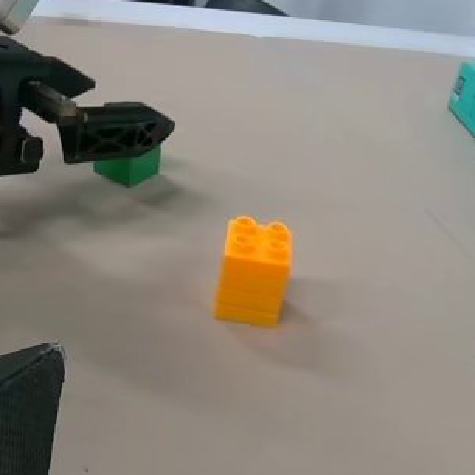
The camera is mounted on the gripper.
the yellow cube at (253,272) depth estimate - 28 cm
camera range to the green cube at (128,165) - 37 cm
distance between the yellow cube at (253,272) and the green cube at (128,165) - 13 cm
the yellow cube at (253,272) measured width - 3 cm
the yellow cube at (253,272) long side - 5 cm
